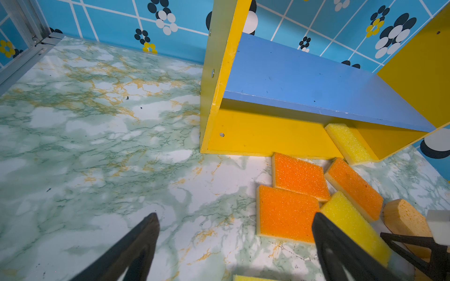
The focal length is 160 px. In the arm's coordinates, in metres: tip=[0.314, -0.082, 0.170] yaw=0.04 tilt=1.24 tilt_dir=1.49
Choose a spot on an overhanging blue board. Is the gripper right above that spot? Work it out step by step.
Overhanging blue board: at (279, 76)
Going straight down, the gripper lands at: (194, 257)
Offset right in the picture ≈ 0.087 m
Offset up in the picture ≈ 0.221 m
Picture right, in the arm's axes = (cos(yaw), sin(yaw)) = (cos(0.04), sin(0.04)) = (0.999, 0.040)
Picture up, in the arm's axes = (-sin(yaw), cos(yaw)) = (-0.040, 0.999)
Move = offset right × picture right + offset up × picture up = 0.087 × (0.999, 0.040) + 0.221 × (-0.040, 0.999) = (0.078, 0.224) m
Target = tip + move = (0.314, -0.082) + (0.078, 0.224) = (0.392, 0.142) m
Distance to move = √(0.078² + 0.224²) = 0.237 m
Lined up (within 0.02 m)? 0.237 ≥ 0.02, so no
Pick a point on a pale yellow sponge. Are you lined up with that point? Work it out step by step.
Pale yellow sponge: at (338, 209)
Going straight down, the gripper lands at: (194, 257)
Offset right in the picture ≈ 0.253 m
Offset up in the picture ≈ 0.073 m
Picture right, in the arm's axes = (cos(yaw), sin(yaw)) = (cos(0.04), sin(0.04)) = (0.999, 0.040)
Picture up, in the arm's axes = (-sin(yaw), cos(yaw)) = (-0.040, 0.999)
Move = offset right × picture right + offset up × picture up = 0.253 × (0.999, 0.040) + 0.073 × (-0.040, 0.999) = (0.250, 0.083) m
Target = tip + move = (0.314, -0.082) + (0.250, 0.083) = (0.564, 0.001) m
Distance to move = √(0.250² + 0.083²) = 0.263 m
Lined up (within 0.02 m)? 0.263 ≥ 0.02, so no
